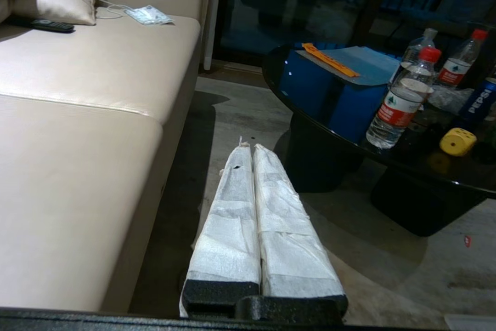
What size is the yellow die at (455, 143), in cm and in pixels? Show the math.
True span ~ 6.3 cm
Edges: (447, 153), (466, 131)
Span in the image = sqrt((466 - 447)**2 + (153 - 131)**2) = 29 px
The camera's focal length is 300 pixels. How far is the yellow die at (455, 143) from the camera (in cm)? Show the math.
Depth = focal length * true span / span in the image = 300 * 6.3 / 29 = 65.2 cm
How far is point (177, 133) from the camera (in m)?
0.875
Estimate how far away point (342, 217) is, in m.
1.096
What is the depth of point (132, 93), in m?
0.695
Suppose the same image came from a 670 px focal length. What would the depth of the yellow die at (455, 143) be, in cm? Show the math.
Depth = focal length * true span / span in the image = 670 * 6.3 / 29 = 145.6 cm
